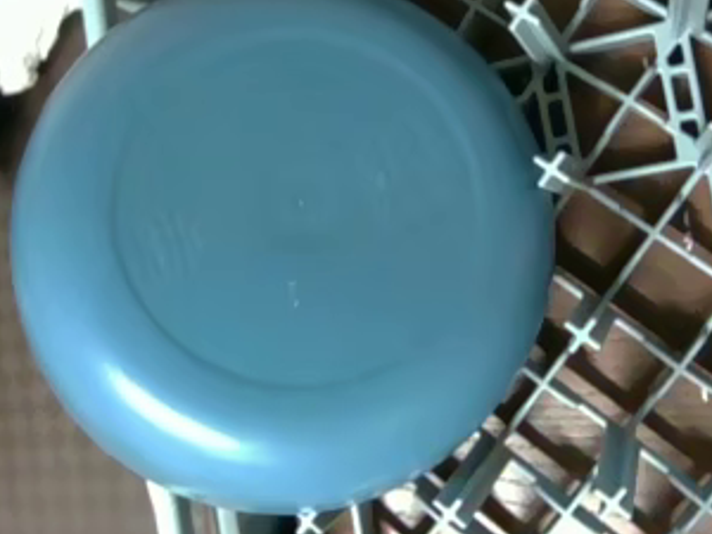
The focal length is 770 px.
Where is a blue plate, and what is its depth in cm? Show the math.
Location: (283, 231)
Edges: (28, 326), (530, 159)
Span in pixels = sqrt((530 - 28)**2 + (326 - 159)**2) = 529 px
True span ~ 17.6 cm
Distance = focal length * true span / span in pixels = 770 * 17.6 / 529 = 25.6 cm
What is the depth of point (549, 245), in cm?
26.9
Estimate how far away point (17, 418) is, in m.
0.428
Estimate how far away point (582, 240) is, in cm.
32.9
